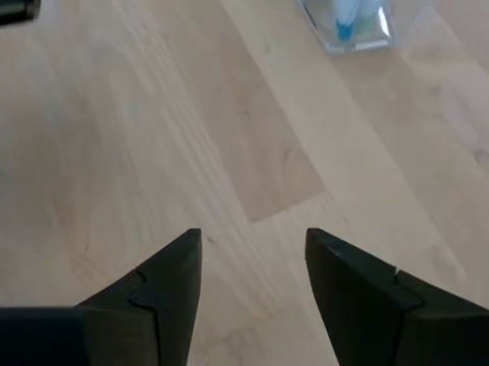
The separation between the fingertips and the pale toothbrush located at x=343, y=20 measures 170 millimetres.
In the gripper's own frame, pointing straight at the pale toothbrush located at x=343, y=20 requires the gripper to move up.
